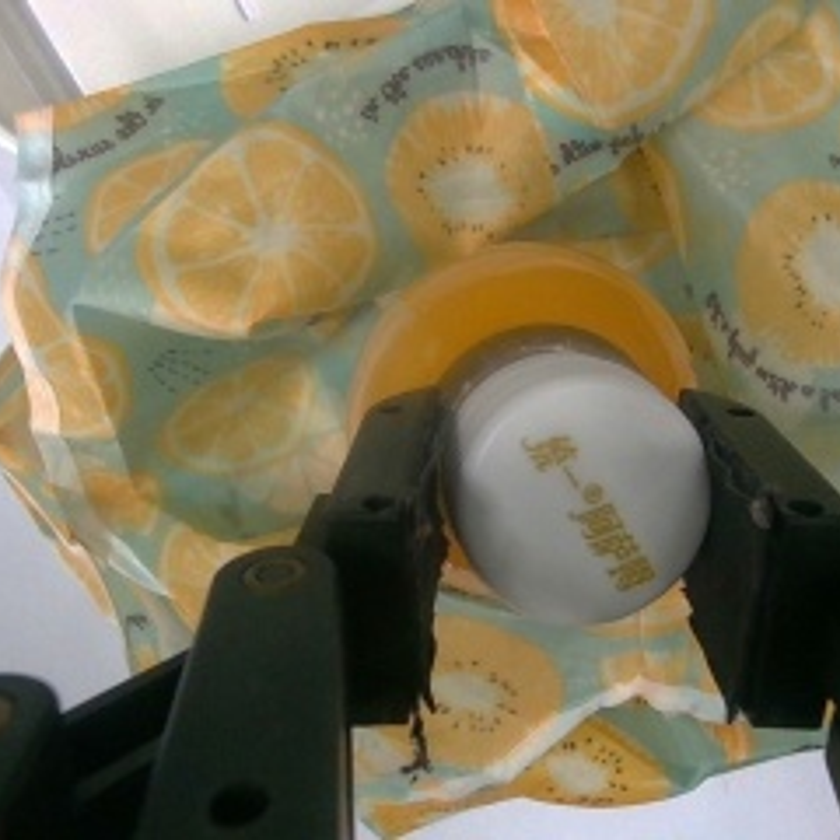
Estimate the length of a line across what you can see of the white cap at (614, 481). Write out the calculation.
Actual size ≈ 3.2 cm
Edges: (446, 481), (708, 481)
Size in pixels = 708 - 446 = 262 px
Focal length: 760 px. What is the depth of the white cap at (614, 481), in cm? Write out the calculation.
Distance from the camera = focal length · actual size / size in pixels = 760 · 3.2 / 262 = 9.3 cm
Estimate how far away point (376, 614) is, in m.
0.078
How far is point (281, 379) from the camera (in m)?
0.233
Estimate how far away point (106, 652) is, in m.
0.253
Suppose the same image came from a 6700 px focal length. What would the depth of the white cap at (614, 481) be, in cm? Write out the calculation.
Distance from the camera = focal length · actual size / size in pixels = 6700 · 3.2 / 262 = 81.8 cm
